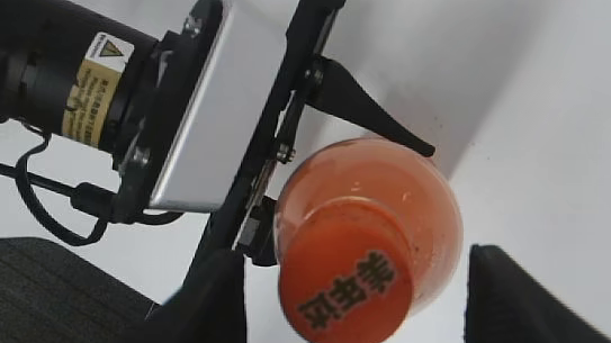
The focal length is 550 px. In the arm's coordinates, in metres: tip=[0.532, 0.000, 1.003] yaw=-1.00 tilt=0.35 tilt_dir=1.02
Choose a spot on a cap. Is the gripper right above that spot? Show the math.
Cap: pixel (347, 280)
Spot straight below the gripper: (357, 291)
Error right in the picture ≈ -0.001 m
Error up in the picture ≈ 0.006 m
Picture right, in the arm's axes = (cos(yaw), sin(yaw)) = (cos(-1.00), sin(-1.00)) = (0.540, -0.841)
Picture up, in the arm's axes = (-sin(yaw), cos(yaw)) = (0.841, 0.540)
Move = error right × picture right + error up × picture up = -0.001 × (0.540, -0.841) + 0.006 × (0.841, 0.540) = (0.005, 0.004) m
Goal = tip + move = (0.532, 0.000) + (0.005, 0.004) = (0.537, 0.004) m
Distance to move = √(0.005² + 0.004²) = 0.006 m
Lined up (within 0.02 m)? 0.006 < 0.02, so yes
